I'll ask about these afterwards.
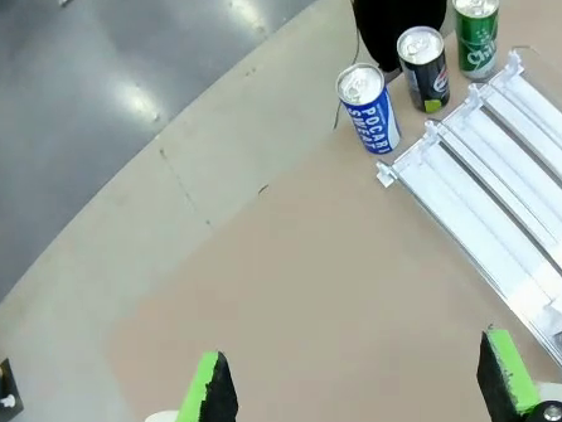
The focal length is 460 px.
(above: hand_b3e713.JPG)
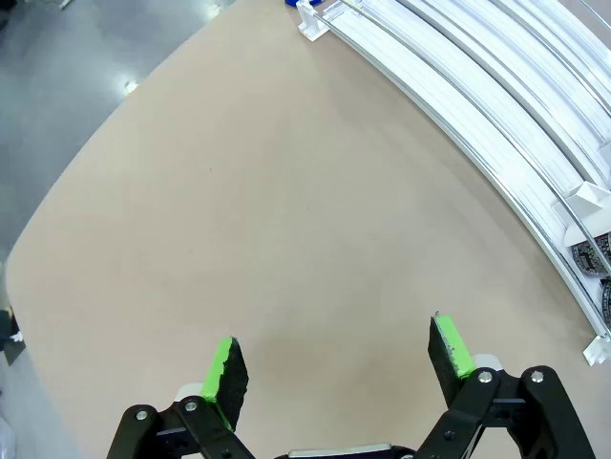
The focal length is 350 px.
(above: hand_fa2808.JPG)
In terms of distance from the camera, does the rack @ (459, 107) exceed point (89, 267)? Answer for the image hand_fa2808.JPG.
no
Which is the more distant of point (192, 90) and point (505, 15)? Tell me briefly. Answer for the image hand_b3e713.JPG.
Point (192, 90) is more distant.
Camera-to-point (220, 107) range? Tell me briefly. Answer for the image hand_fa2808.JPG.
The depth is 11.1 in.
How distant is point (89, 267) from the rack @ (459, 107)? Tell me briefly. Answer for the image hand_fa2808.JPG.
It comes to 14.2 in.
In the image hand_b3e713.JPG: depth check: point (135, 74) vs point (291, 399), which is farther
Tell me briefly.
Looks like point (135, 74).
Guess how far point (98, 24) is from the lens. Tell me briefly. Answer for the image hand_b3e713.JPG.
Somewhere near 93.3 in.
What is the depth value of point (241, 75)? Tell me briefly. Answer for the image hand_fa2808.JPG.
Roughly 11.1 in.
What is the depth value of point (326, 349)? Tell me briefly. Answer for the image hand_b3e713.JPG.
I'd estimate 20.8 in.
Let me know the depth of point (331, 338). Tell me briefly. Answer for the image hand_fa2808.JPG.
9.5 in, roughly.
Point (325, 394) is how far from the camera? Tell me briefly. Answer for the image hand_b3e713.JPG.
Point (325, 394) sits about 20.1 in away.
